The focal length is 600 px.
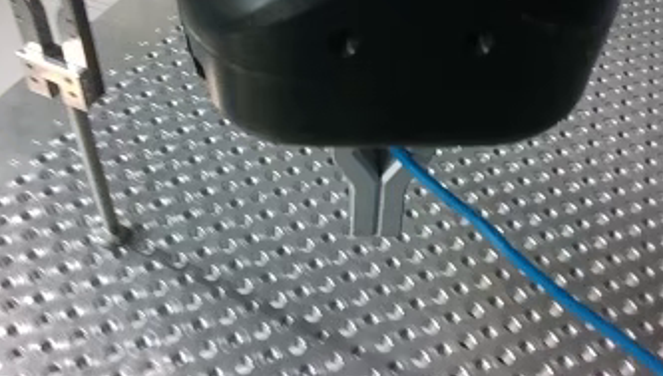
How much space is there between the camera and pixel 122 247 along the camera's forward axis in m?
0.34

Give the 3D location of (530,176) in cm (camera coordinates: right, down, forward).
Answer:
(13.4, -0.8, 40.8)

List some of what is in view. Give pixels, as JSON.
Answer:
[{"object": "blue cable", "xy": [538, 275]}]

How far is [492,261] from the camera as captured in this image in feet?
1.17

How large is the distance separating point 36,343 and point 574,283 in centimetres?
29.1

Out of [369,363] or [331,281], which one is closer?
[369,363]

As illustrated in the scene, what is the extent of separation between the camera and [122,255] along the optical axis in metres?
0.34

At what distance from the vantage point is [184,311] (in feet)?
1.04

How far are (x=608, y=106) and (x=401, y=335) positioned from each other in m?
0.27

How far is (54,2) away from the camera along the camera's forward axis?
5.291 feet

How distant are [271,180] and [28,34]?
0.567ft

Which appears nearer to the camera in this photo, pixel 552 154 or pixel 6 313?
pixel 6 313

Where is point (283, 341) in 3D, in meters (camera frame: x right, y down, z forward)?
(-0.025, 0.079, 0.311)

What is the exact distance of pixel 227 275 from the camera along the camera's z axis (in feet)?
1.09

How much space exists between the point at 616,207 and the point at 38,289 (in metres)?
0.35

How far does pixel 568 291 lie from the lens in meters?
0.35

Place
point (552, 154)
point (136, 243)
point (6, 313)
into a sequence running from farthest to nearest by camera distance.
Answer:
point (552, 154) > point (136, 243) > point (6, 313)

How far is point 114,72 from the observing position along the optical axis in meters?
0.44
